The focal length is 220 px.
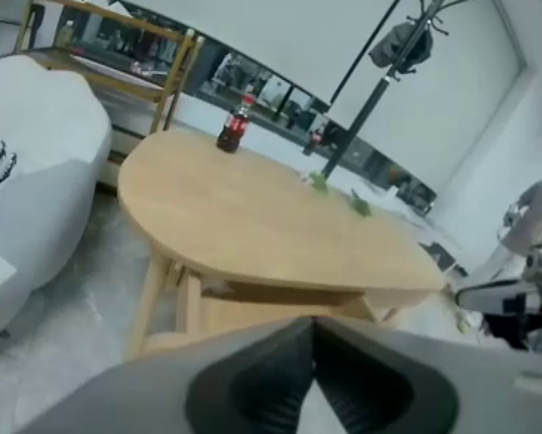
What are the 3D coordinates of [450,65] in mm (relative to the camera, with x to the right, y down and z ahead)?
(1404, -1227, 1214)

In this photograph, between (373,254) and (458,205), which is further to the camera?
(458,205)

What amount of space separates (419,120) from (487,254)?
7.673 ft

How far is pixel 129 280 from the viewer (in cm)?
64.6

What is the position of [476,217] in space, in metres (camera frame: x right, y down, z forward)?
(2.583, 0.029, 2.138)

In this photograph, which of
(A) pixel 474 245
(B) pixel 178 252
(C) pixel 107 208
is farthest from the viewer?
(A) pixel 474 245

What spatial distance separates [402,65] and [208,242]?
43.04 inches

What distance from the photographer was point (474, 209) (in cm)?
204.1

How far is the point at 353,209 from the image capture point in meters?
0.732

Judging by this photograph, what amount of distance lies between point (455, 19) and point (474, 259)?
118.73 inches

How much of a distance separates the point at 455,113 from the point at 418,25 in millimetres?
1286

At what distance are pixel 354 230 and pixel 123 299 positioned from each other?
0.690 m

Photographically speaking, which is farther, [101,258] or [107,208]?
[107,208]

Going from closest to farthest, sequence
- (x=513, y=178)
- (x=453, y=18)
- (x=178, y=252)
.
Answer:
(x=178, y=252), (x=453, y=18), (x=513, y=178)

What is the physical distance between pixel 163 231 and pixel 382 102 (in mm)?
1655

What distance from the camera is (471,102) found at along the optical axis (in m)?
1.435

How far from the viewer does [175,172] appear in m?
0.399

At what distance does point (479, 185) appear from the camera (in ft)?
5.984

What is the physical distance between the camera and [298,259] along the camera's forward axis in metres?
0.368

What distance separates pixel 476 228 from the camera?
224.7 centimetres

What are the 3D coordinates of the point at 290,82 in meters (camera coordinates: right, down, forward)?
(0.103, -0.825, 1.231)

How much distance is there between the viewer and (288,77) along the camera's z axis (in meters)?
1.200

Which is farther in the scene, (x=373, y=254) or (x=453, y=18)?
(x=453, y=18)
